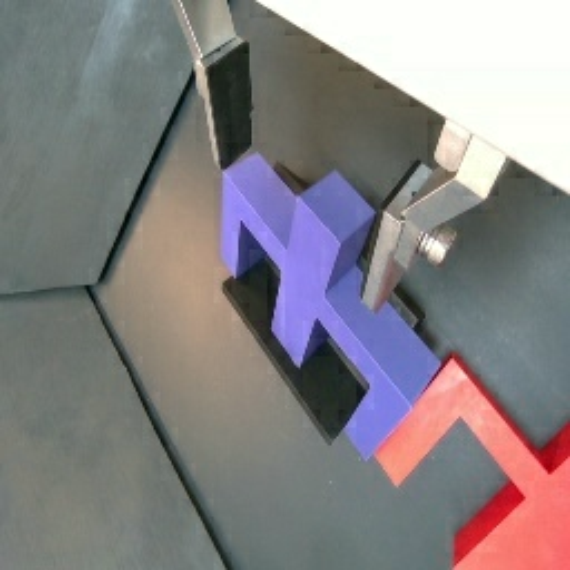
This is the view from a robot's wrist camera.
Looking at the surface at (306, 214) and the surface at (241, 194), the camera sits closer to the surface at (306, 214).
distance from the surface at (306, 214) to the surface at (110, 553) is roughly 280 mm
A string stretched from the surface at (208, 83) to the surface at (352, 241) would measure 90 mm.
